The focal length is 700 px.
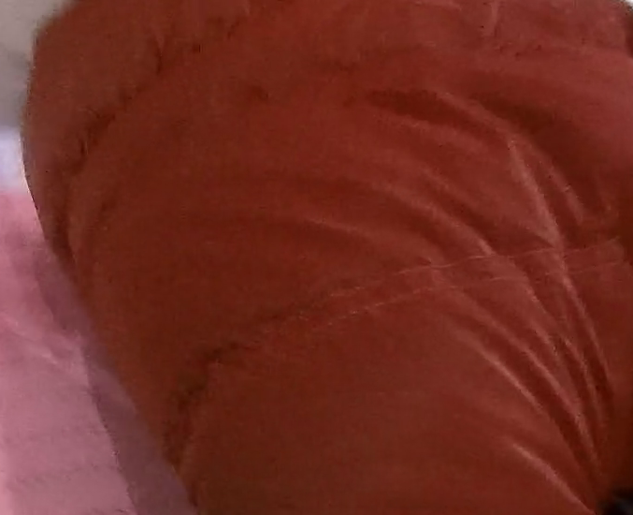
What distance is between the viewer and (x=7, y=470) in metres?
0.21

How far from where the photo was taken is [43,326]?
0.28 meters

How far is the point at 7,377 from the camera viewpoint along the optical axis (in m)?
0.24

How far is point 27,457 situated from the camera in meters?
0.21
